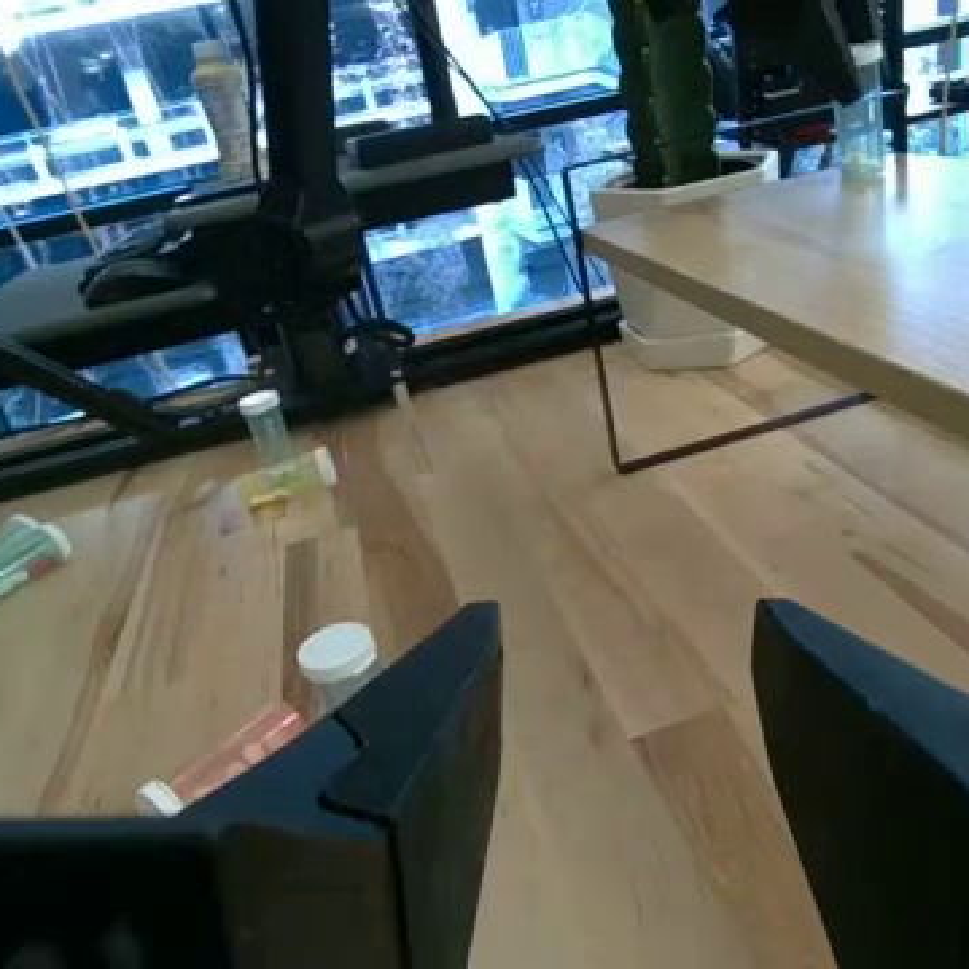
Q: whats the distance to the bottle seen at column 340, row 655 from the gripper fingers
A: Roughly 213 millimeters
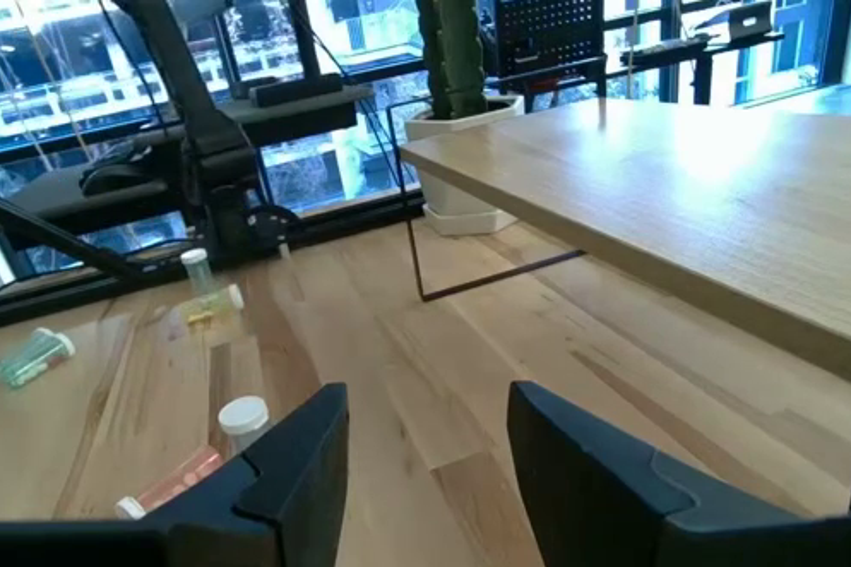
Q: whats the distance to the bottle seen at column 245, row 417 from the gripper fingers
A: Roughly 213 millimeters
